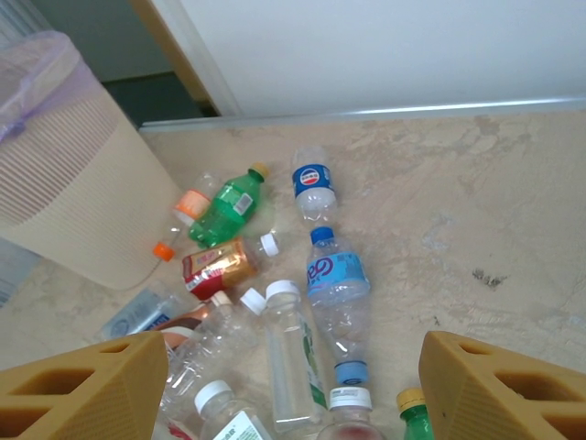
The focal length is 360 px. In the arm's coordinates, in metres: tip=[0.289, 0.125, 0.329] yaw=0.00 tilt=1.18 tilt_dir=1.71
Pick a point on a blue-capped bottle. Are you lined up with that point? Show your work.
Blue-capped bottle: at (312, 181)
Going straight down, the gripper lands: below the picture
Offset right in the picture ≈ -0.061 m
Offset up in the picture ≈ 0.321 m
Picture right, in the arm's axes = (cos(yaw), sin(yaw)) = (cos(0.00), sin(0.00)) = (1.000, 0.000)
Picture up, in the arm's axes = (-sin(yaw), cos(yaw)) = (0.000, 1.000)
Move = offset right × picture right + offset up × picture up = -0.061 × (1.000, 0.000) + 0.321 × (0.000, 1.000) = (-0.061, 0.321) m
Goal = tip + move = (0.289, 0.125) + (-0.061, 0.321) = (0.228, 0.446) m
Length of the move = √((-0.061)² + 0.321²) = 0.327 m
Lined up (within 0.02 m)? 0.327 ≥ 0.02, so no
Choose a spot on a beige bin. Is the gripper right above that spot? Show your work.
Beige bin: at (88, 196)
Going straight down, the gripper lands: below the picture
Offset right in the picture ≈ -0.327 m
Offset up in the picture ≈ 0.277 m
Picture right, in the arm's axes = (cos(yaw), sin(yaw)) = (cos(0.00), sin(0.00)) = (1.000, 0.000)
Picture up, in the arm's axes = (-sin(yaw), cos(yaw)) = (0.000, 1.000)
Move = offset right × picture right + offset up × picture up = -0.327 × (1.000, 0.000) + 0.277 × (0.000, 1.000) = (-0.327, 0.277) m
Goal = tip + move = (0.289, 0.125) + (-0.327, 0.277) = (-0.038, 0.402) m
Length of the move = √((-0.327)² + 0.277²) = 0.429 m
Lined up (within 0.02 m)? 0.429 ≥ 0.02, so no
